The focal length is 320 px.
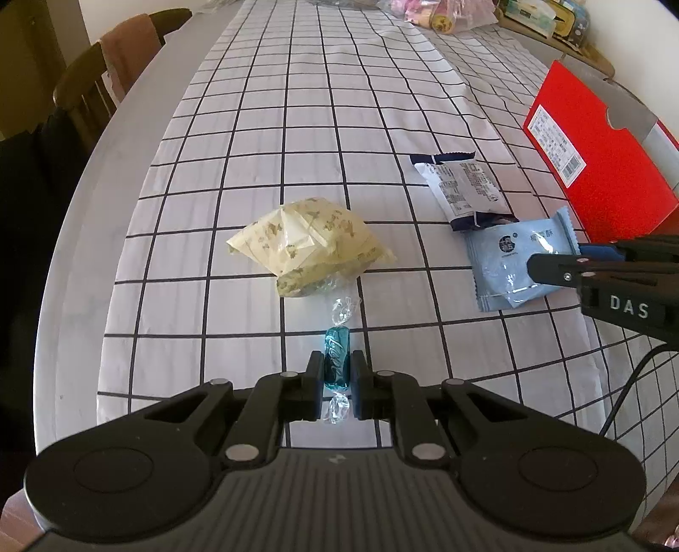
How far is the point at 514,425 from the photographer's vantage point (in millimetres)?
63

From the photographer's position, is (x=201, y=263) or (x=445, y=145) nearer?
(x=201, y=263)

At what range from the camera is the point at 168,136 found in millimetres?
253

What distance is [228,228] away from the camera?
8.18 inches

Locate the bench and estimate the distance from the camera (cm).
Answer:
(263,139), 25.4 cm

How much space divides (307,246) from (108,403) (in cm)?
15.4

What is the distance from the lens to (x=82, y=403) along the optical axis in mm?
143

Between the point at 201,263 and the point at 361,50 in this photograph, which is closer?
the point at 201,263

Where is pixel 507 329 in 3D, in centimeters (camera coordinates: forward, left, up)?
(18.8, -11.4, -3.1)

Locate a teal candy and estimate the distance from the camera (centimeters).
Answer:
(335, 356), 14.1 centimeters

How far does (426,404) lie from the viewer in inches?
3.18

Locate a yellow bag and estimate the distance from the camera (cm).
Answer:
[307, 246], 15.2 cm

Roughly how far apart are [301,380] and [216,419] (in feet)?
0.10

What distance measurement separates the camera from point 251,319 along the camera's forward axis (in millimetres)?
180

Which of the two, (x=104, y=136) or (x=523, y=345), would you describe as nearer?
(x=523, y=345)

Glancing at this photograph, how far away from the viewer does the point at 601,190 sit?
0.21 metres

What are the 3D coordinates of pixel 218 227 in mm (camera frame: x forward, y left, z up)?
(208, 82, 38)

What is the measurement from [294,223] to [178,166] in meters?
0.15

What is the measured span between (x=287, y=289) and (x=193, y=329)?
0.236ft

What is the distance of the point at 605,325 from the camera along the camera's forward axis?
19.4 cm
